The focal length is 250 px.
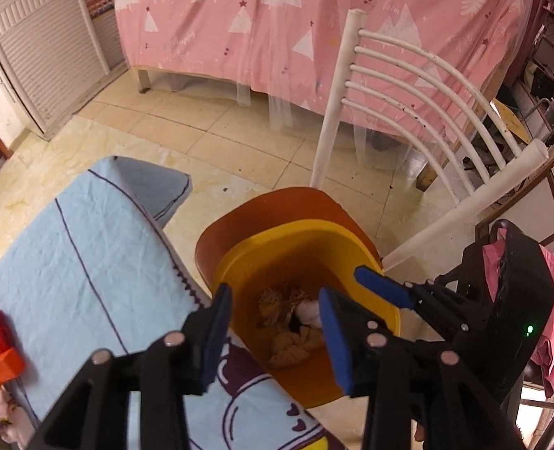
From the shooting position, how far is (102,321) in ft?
0.535

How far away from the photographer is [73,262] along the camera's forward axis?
0.183m

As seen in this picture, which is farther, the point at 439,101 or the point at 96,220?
the point at 439,101

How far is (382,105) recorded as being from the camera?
905 millimetres

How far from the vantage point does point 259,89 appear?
1.099 meters

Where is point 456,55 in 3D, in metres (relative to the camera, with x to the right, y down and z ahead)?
(0.698, -0.669, 0.626)

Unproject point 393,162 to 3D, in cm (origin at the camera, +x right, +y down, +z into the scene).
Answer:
(61.9, -33.8, 122.2)

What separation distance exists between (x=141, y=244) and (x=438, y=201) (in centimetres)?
140.3

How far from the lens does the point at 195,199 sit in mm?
1103

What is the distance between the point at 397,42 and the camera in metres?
0.280

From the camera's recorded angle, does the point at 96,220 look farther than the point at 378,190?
No

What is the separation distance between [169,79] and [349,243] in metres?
1.788

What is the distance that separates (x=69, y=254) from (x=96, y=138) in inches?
62.79

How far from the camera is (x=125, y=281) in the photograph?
18.0 cm

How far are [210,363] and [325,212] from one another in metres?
0.562

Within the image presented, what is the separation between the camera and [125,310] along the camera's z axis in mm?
170

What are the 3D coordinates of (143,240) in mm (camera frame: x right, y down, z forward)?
(-115, 12, 197)

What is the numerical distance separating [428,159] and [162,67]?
4.989ft

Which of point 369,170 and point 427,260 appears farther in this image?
point 369,170

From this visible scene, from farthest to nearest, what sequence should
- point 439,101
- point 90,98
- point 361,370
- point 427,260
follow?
point 90,98
point 427,260
point 439,101
point 361,370

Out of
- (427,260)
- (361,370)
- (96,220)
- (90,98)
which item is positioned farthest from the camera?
(90,98)

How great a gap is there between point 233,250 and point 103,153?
142.3cm

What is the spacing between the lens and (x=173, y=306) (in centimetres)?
17.5
